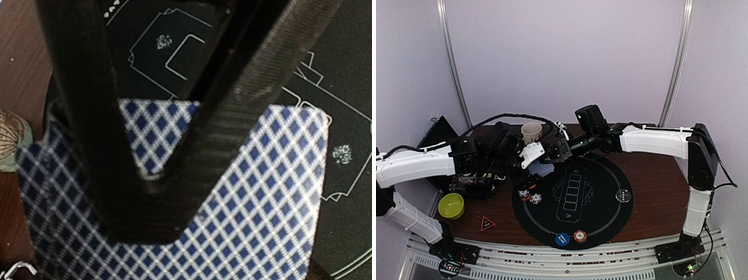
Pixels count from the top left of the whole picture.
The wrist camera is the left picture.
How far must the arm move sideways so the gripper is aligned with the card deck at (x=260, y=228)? Right 17 mm.
